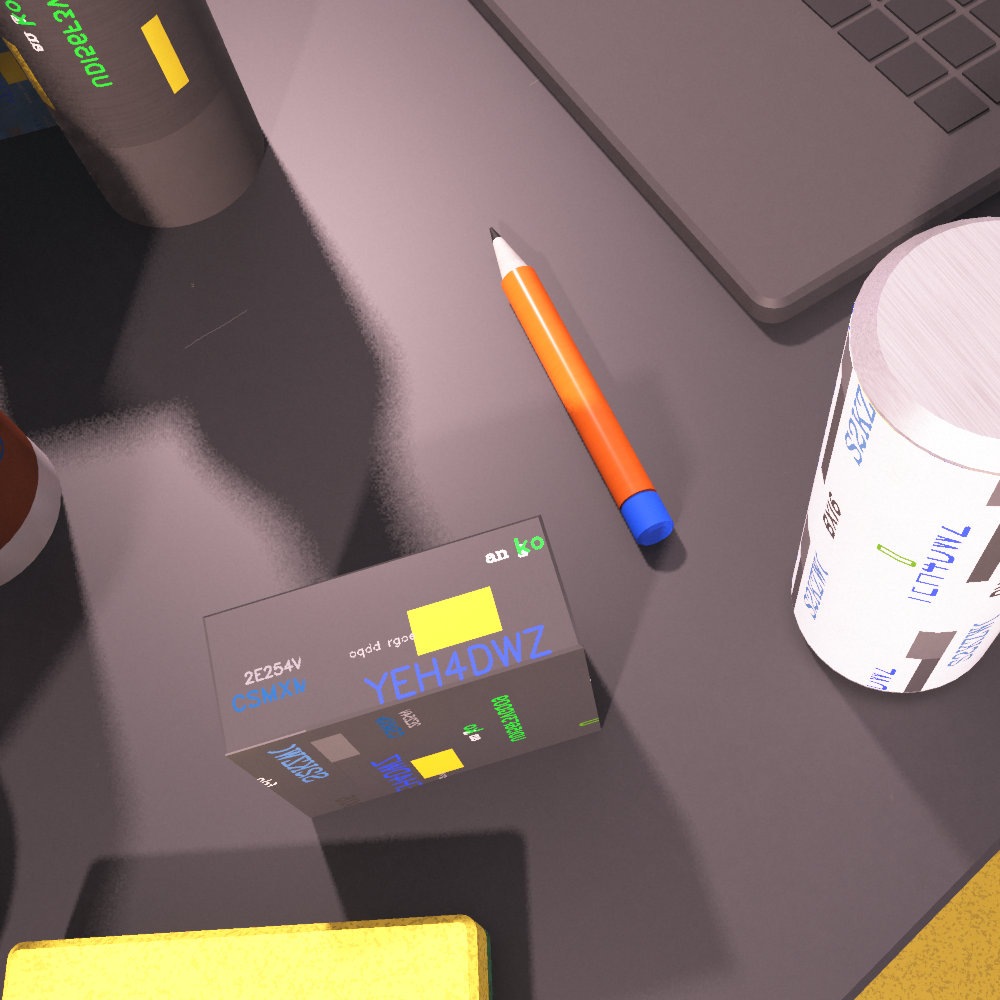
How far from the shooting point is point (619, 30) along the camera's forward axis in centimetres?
41.5

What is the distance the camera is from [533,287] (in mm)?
376

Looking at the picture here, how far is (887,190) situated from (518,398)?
129 mm

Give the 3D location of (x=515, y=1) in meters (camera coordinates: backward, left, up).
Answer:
(-0.428, -0.005, 0.174)

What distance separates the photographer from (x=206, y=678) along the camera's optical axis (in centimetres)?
34.6

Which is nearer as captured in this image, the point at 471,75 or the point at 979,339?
the point at 979,339

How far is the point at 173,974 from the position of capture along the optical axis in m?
0.29

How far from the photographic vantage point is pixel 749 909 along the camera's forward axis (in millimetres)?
301

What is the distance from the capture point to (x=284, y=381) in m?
0.39

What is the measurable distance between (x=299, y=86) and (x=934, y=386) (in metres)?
0.30

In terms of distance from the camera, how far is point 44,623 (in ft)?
1.18

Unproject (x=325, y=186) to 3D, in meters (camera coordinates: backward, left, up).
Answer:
(-0.418, 0.060, 0.107)

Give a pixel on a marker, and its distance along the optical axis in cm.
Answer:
[583, 399], 35.6 cm

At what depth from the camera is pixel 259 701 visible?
267 millimetres

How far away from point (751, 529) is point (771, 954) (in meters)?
0.11

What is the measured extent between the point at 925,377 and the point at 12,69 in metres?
0.35

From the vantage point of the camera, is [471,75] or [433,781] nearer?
[433,781]

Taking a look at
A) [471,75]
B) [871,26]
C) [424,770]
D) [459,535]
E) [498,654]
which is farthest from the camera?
[471,75]
